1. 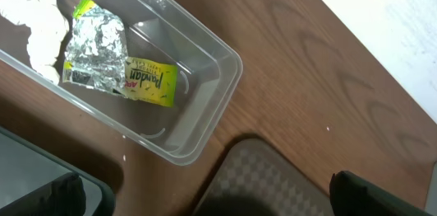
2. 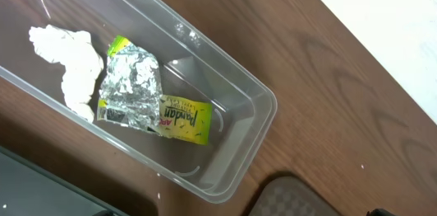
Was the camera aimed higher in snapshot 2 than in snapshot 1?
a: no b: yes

b

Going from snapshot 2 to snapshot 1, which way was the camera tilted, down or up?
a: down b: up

a

